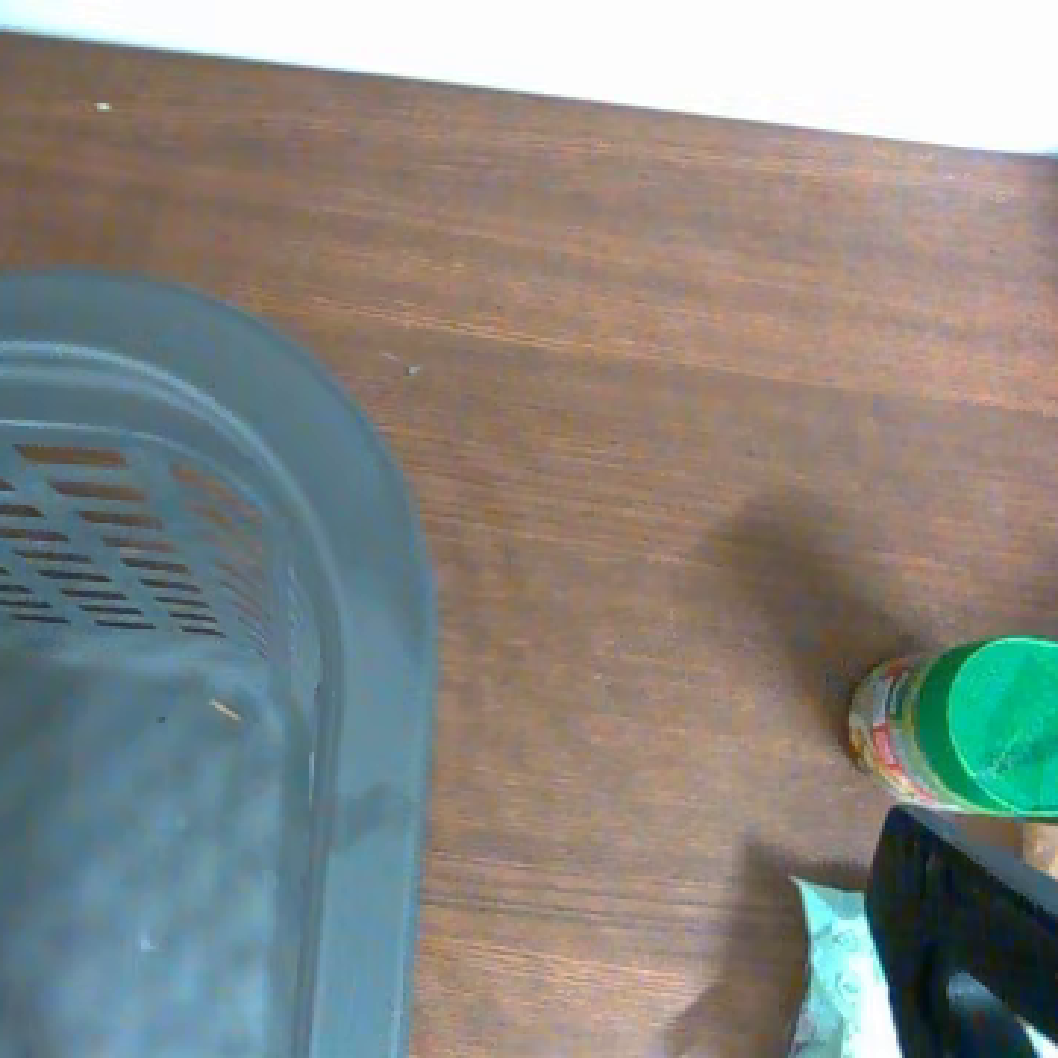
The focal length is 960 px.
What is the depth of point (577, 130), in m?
0.513
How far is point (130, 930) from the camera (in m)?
0.386
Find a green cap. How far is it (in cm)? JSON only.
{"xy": [1021, 721], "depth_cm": 35.4}
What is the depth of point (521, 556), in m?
0.456
